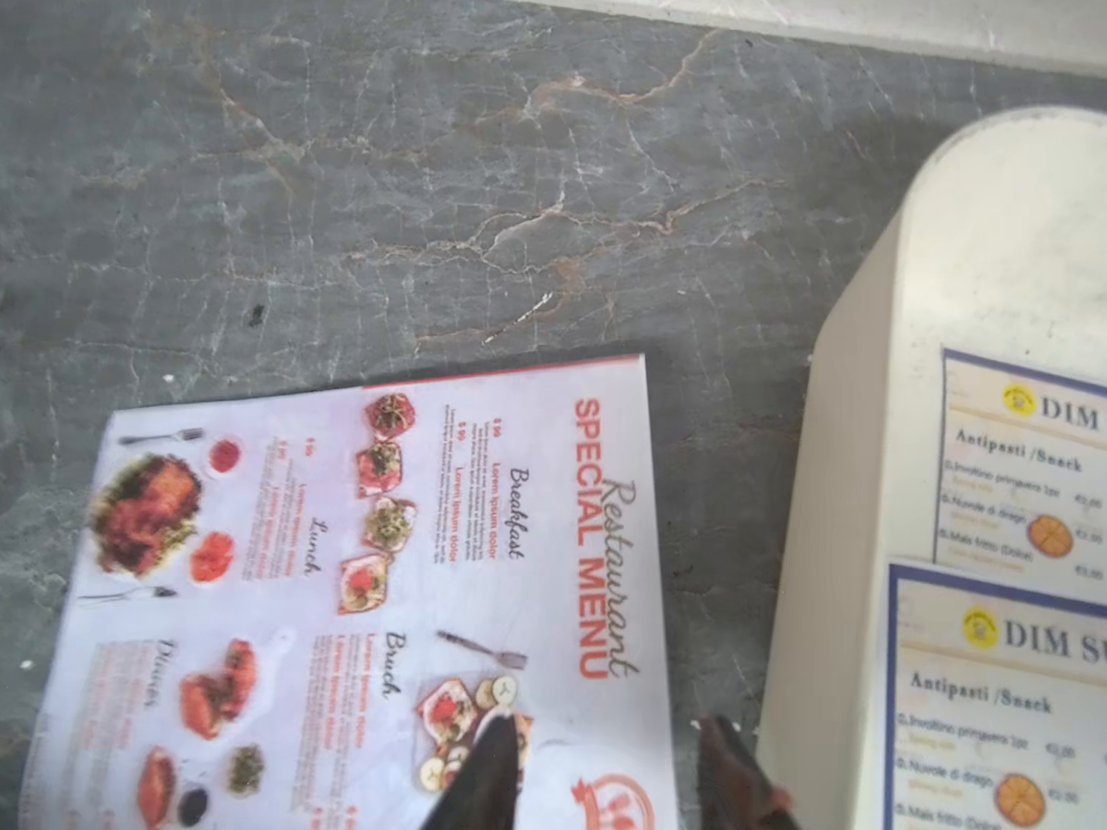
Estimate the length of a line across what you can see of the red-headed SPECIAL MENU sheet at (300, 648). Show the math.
Actual span ≈ 19.8 cm
Opposite edges: (53, 666), (661, 622)
Apparent span = √((661 − 53)² + (666 − 622)²) = 610 px
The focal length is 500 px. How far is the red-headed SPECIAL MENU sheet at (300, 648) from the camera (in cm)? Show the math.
Distance from the camera = focal length × actual span ÷ apparent span = 500 × 19.8 ÷ 610 = 16.2 cm
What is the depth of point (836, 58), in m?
0.241
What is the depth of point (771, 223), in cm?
21.6
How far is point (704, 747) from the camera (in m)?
0.090
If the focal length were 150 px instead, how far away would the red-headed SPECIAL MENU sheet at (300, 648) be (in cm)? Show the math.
Distance from the camera = focal length × actual span ÷ apparent span = 150 × 19.8 ÷ 610 = 4.9 cm
